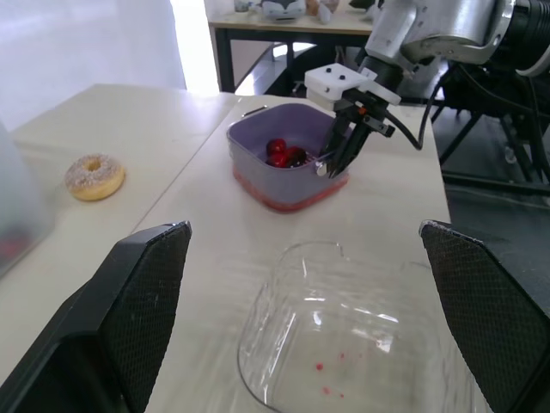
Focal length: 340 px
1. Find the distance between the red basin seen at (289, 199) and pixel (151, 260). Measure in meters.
0.355 meters or so.
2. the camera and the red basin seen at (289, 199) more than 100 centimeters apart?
no
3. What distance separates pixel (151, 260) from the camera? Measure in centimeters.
About 7.2 centimeters.
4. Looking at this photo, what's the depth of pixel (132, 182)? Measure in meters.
I'd estimate 0.501 meters.
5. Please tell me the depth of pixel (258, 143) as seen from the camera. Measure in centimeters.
Estimated at 51.1 centimeters.
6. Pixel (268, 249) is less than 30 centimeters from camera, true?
no
